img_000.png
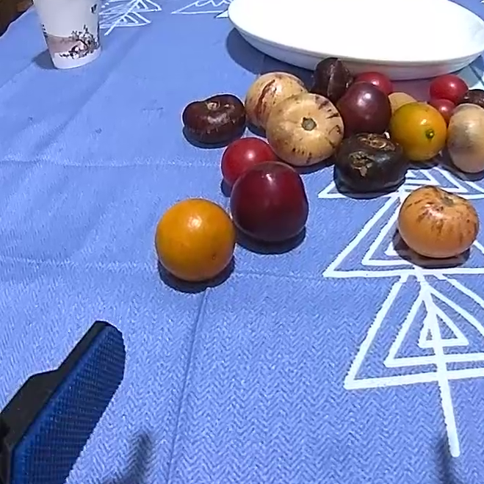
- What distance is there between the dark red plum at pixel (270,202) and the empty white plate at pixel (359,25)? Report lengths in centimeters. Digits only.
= 31.5
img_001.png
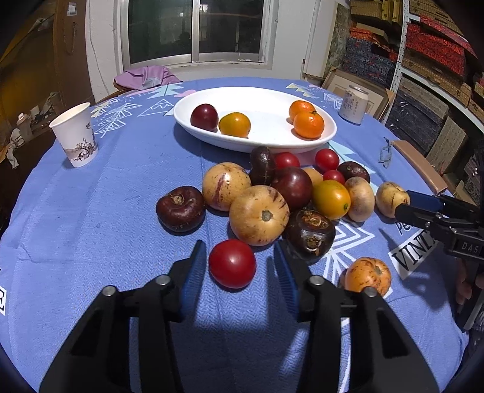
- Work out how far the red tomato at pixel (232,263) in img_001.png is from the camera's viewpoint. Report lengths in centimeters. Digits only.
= 10.8
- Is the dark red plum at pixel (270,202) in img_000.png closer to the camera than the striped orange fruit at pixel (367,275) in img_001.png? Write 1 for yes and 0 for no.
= 0
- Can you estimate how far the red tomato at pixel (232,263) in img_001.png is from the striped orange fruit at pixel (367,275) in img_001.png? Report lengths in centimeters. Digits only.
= 9.3
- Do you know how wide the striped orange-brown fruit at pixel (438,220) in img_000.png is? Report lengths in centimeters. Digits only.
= 4.0
